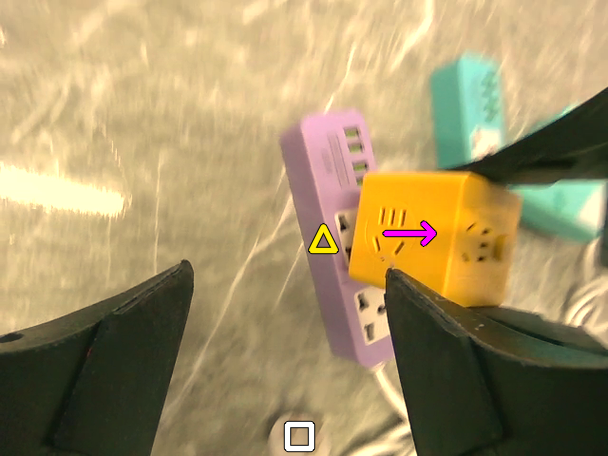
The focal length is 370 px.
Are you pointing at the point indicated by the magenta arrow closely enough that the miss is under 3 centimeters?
no
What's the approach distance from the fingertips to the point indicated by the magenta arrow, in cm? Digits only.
2.1
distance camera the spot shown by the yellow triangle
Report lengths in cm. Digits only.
22.6
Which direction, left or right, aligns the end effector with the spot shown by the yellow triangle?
right
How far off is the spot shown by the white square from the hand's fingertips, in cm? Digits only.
12.2
